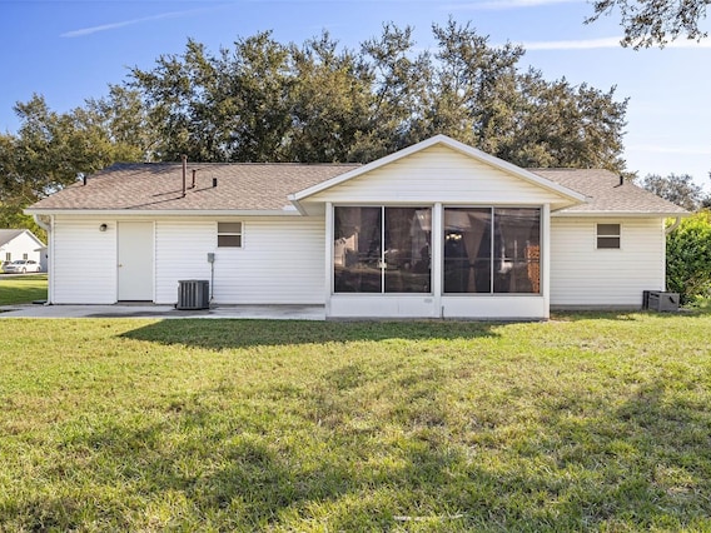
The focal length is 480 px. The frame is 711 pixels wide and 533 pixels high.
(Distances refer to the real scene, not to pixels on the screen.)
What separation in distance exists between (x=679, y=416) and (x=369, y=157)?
16949mm

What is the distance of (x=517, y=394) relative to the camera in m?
4.48

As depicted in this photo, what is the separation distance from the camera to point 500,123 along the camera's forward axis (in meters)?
23.7

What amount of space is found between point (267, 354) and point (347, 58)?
2175 centimetres

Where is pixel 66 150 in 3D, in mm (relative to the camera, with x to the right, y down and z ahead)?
(-13756, -5522, 22769)

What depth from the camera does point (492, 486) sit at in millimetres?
2783

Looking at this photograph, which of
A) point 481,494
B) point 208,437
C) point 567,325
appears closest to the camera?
point 481,494

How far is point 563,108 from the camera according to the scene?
24040 millimetres

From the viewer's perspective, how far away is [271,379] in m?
5.02

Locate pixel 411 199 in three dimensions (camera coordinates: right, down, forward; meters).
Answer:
(1.07, -1.29, 9.12)

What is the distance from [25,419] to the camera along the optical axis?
3.82 m

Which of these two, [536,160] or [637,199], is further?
[536,160]

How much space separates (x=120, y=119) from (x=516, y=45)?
22387 mm

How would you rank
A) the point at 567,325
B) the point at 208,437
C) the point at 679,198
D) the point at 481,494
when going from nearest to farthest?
1. the point at 481,494
2. the point at 208,437
3. the point at 567,325
4. the point at 679,198

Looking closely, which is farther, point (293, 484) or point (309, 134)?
point (309, 134)

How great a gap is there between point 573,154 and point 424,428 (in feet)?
78.1

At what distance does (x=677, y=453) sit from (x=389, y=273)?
20.9 feet

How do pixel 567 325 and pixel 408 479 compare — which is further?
pixel 567 325

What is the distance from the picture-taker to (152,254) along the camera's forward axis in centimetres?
1192

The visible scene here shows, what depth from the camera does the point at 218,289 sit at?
1176cm

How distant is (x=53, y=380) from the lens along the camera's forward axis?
4932 millimetres

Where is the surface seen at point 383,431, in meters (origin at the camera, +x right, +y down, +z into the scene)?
(0.22, 1.26, 3.62)

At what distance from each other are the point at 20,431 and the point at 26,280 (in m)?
25.9
